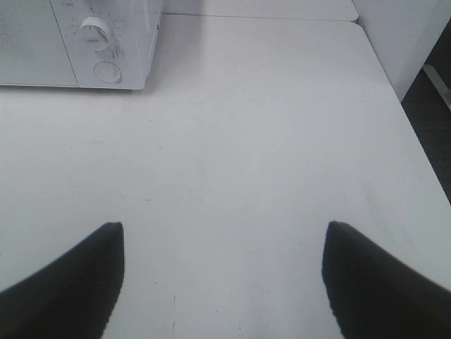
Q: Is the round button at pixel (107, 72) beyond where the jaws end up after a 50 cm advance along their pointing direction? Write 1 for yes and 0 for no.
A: 0
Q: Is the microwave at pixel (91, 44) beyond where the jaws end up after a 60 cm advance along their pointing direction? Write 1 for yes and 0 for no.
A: 0
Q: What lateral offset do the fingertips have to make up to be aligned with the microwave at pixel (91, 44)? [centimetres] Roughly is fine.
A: left 16 cm
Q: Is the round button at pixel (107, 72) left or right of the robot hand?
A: left
